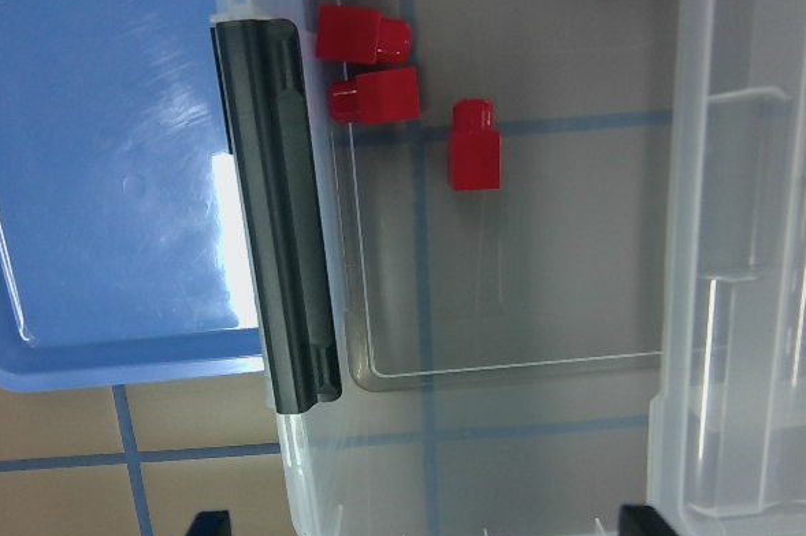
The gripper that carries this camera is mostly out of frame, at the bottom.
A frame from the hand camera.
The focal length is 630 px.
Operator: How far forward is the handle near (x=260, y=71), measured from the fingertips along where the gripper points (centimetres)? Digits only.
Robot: 11.5
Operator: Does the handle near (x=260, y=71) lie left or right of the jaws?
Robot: left
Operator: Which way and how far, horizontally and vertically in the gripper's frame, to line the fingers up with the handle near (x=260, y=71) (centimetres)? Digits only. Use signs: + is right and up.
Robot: -5.9, 13.6
